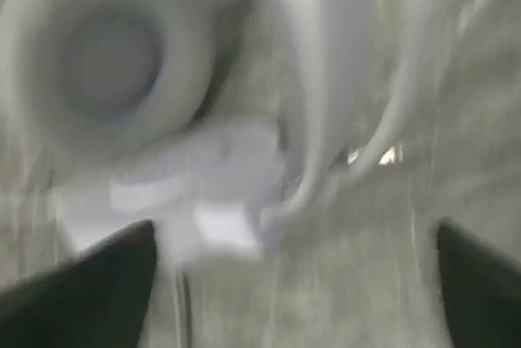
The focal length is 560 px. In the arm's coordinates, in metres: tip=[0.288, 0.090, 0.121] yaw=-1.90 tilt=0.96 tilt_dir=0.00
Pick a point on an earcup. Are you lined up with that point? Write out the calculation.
Earcup: pixel (110, 11)
Going straight down, the gripper lands at: (410, 211)
Error right in the image: about -0.116 m
Error up in the image: about 0.088 m
Image right, in the arm's axes = (cos(yaw), sin(yaw)) = (cos(-1.90), sin(-1.90)) = (-0.323, -0.946)
Image up, in the arm's axes = (-sin(yaw), cos(yaw)) = (0.946, -0.323)
Move = error right * image right + error up * image up = -0.116 * (-0.323, -0.946) + 0.088 * (0.946, -0.323) = (0.121, 0.081) m
Target = tip + move = (0.288, 0.090) + (0.121, 0.081) = (0.409, 0.171) m
Distance to move = sqrt(0.121^2 + 0.081^2) = 0.146 m
Lined up (within 0.02 m)? 0.146 >= 0.02, so no
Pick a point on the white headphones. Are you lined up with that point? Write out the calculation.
White headphones: pixel (85, 23)
Going straight down, the gripper lands at: (410, 211)
Error right in the image: about -0.122 m
Error up in the image: about 0.082 m
Image right, in the arm's axes = (cos(yaw), sin(yaw)) = (cos(-1.90), sin(-1.90)) = (-0.323, -0.946)
Image up, in the arm's axes = (-sin(yaw), cos(yaw)) = (0.946, -0.323)
Move = error right * image right + error up * image up = -0.122 * (-0.323, -0.946) + 0.082 * (0.946, -0.323) = (0.117, 0.089) m
Target = tip + move = (0.288, 0.090) + (0.117, 0.089) = (0.405, 0.179) m
Distance to move = sqrt(0.117^2 + 0.089^2) = 0.147 m
Lined up (within 0.02 m)? 0.147 >= 0.02, so no
